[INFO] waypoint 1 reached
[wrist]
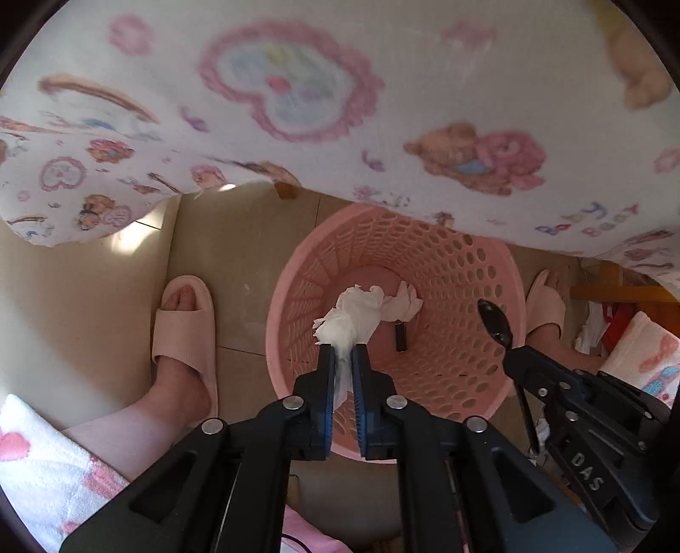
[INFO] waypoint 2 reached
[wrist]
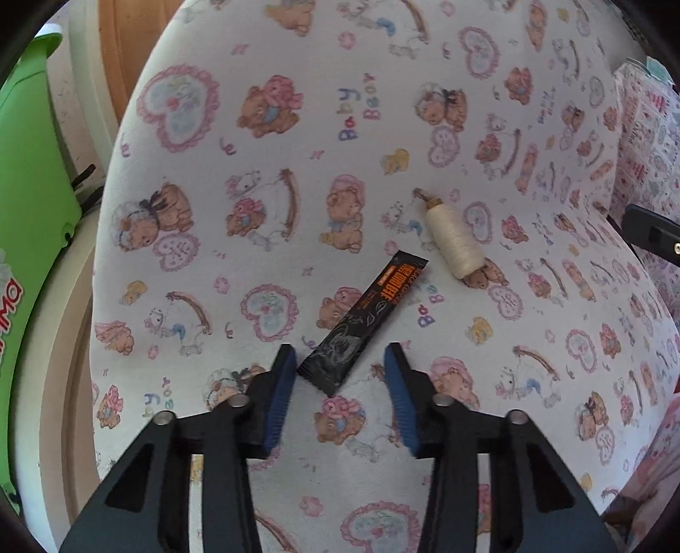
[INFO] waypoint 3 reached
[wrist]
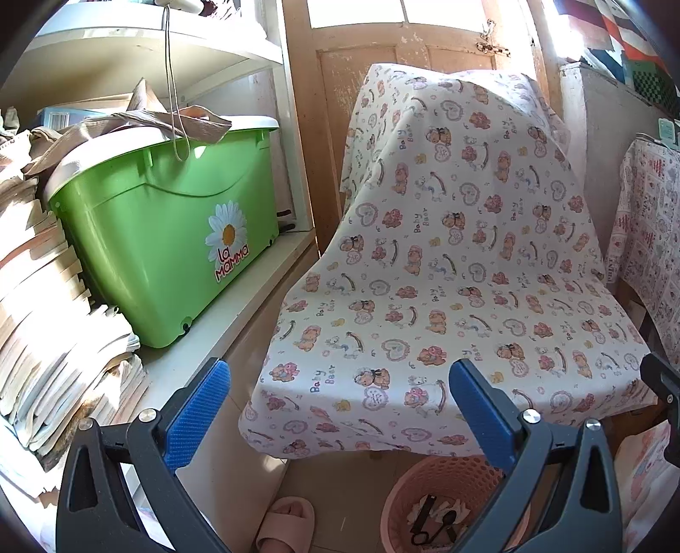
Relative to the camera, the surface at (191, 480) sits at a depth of 221mm.
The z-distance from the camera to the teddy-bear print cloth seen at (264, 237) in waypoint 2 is 143mm.
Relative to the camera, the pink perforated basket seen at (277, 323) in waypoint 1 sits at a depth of 193mm.
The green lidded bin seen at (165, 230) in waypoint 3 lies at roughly 260mm from the camera.
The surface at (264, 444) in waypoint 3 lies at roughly 303mm from the camera.
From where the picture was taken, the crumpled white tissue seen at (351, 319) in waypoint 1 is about 129mm away.
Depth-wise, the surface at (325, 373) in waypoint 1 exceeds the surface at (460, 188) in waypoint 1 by 32mm.
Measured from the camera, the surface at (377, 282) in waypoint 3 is 413mm away.
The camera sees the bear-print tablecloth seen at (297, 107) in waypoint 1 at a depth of 42mm.
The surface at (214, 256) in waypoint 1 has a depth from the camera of 399mm.
